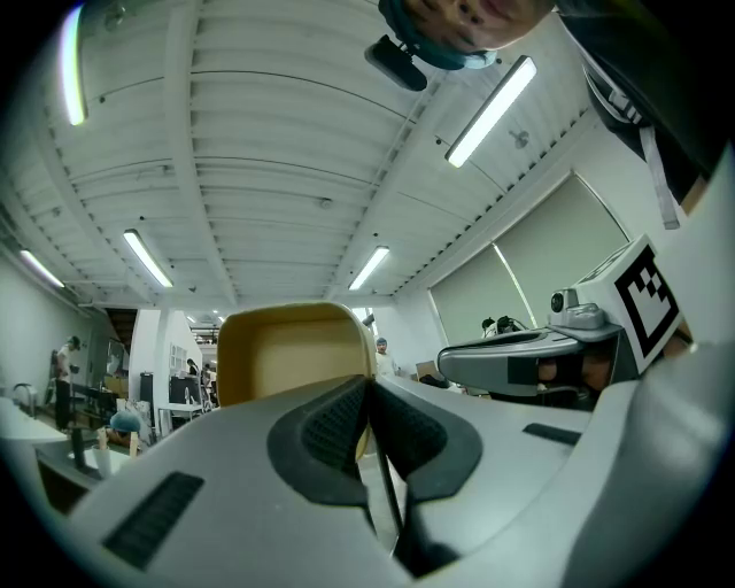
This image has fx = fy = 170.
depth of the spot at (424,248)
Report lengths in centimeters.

316.0 cm

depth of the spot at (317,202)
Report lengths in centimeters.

181.7 cm

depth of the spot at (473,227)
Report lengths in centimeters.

273.9 cm

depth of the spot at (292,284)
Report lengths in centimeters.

327.9 cm

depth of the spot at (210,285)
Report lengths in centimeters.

260.0 cm

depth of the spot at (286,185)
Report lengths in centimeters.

152.0 cm

